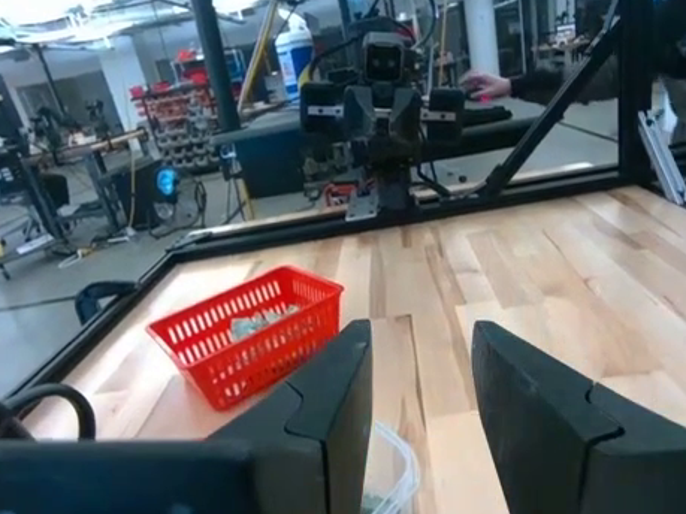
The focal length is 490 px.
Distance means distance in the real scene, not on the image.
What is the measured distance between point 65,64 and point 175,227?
1.544 metres

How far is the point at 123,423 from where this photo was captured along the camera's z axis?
39.7 cm

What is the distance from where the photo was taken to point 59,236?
3.547 metres

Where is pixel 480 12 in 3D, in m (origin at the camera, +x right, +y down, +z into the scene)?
(0.930, -1.652, 3.192)

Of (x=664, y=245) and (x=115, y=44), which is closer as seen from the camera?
(x=664, y=245)

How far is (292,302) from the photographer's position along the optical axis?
0.484m

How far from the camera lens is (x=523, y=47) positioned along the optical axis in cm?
329.9

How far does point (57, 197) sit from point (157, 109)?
979mm

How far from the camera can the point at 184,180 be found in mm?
3819

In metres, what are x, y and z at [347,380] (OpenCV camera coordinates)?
(0.001, 0.019, 0.076)

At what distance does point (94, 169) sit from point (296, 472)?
12.911ft

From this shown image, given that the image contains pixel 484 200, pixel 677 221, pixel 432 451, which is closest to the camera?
pixel 432 451

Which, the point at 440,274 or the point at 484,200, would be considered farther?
the point at 484,200

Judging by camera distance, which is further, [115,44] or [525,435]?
[115,44]

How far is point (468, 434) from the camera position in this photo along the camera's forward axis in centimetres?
31.4

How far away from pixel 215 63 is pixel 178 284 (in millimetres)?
486

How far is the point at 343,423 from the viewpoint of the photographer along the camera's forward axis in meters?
0.068

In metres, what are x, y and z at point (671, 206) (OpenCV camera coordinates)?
(0.410, -0.062, 0.570)

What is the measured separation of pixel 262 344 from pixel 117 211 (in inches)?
140.51

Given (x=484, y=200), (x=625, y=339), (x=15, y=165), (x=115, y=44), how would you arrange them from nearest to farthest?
(x=625, y=339) → (x=484, y=200) → (x=15, y=165) → (x=115, y=44)

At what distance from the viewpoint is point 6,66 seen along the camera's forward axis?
11.902 feet

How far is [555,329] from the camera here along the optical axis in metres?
0.398

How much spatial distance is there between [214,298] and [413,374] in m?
0.196
